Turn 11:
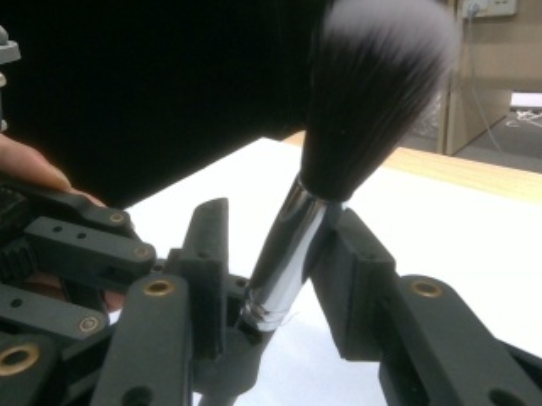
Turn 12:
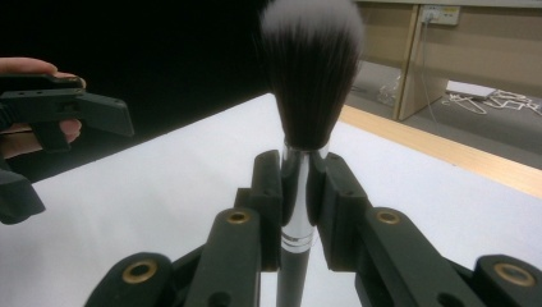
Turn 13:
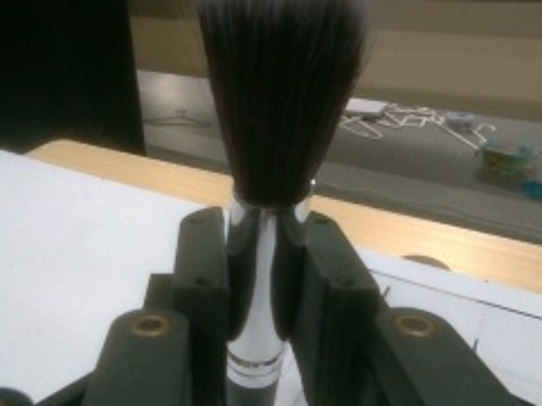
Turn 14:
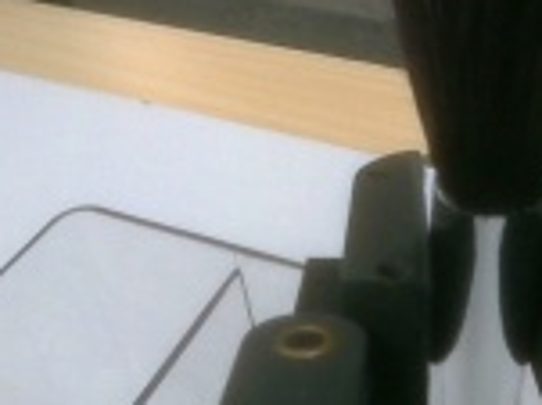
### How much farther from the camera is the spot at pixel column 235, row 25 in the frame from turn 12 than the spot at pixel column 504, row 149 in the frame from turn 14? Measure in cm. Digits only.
104.8

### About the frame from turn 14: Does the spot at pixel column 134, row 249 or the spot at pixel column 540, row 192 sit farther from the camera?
spot at pixel column 134, row 249

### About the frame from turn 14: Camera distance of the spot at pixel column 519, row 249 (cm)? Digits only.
8.4

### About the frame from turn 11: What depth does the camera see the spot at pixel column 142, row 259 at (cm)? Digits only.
10.2

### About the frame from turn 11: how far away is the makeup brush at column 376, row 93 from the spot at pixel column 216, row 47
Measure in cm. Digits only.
122.9

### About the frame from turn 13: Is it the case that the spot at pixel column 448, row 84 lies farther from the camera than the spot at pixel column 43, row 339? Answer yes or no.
yes

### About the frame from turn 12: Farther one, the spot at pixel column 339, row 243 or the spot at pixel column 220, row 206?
spot at pixel column 220, row 206

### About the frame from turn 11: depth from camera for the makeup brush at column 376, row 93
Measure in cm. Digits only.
4.8

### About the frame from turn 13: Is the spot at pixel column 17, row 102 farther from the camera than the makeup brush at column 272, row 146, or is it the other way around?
spot at pixel column 17, row 102

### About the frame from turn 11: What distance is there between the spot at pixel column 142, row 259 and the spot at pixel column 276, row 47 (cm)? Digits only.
143.1

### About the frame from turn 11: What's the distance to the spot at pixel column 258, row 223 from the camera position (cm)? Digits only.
40.3

